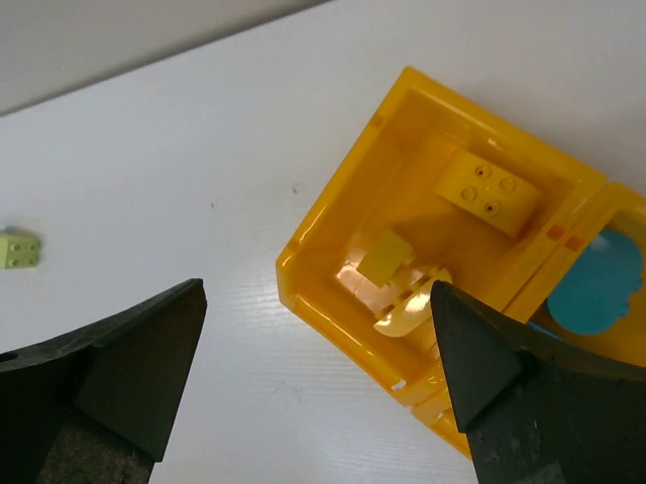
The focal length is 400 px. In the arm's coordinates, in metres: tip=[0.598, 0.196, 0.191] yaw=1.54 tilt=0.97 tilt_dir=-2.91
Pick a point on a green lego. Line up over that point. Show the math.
Green lego: pixel (18, 247)
Spot straight below the gripper: (399, 274)
Gap right in the picture: about -0.397 m
Gap up in the picture: about 0.020 m
Picture right, in the arm's axes = (cos(yaw), sin(yaw)) = (cos(1.54), sin(1.54)) = (0.031, 1.000)
Picture up, in the arm's axes = (-sin(yaw), cos(yaw)) = (-1.000, 0.031)
Move = gap right * picture right + gap up * picture up = -0.397 * (0.031, 1.000) + 0.020 * (-1.000, 0.031) = (-0.032, -0.396) m
New position = tip + move = (0.598, 0.196) + (-0.032, -0.396) = (0.566, -0.200) m
Distance to move = sqrt((-0.032)^2 + (-0.396)^2) = 0.397 m
Lined up to begin with (within 0.02 m)? 0.397 >= 0.02, so no
